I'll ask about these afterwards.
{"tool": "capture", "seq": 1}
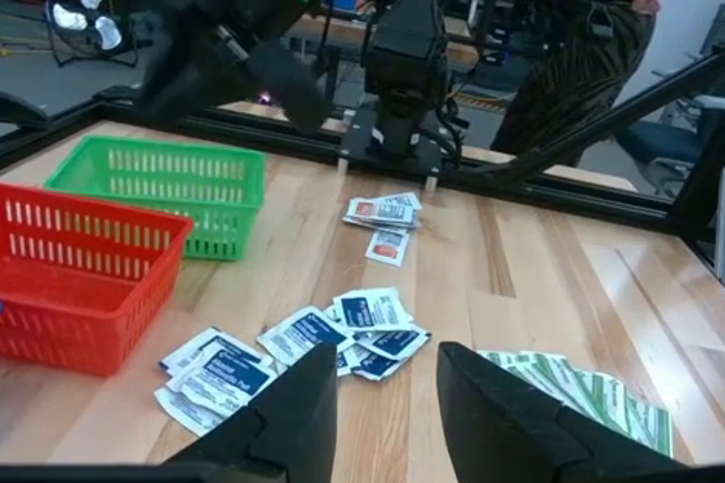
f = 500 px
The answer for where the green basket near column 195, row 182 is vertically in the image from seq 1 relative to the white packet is up.
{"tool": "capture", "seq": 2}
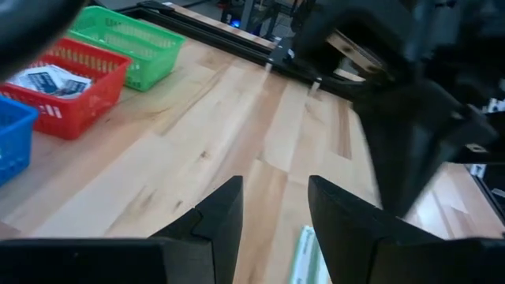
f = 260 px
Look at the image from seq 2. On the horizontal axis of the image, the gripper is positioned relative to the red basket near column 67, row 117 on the right.
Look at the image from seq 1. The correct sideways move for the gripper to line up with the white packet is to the left.
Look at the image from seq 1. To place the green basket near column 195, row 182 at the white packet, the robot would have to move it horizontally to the right in the image.
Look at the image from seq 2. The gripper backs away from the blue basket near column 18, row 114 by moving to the right.
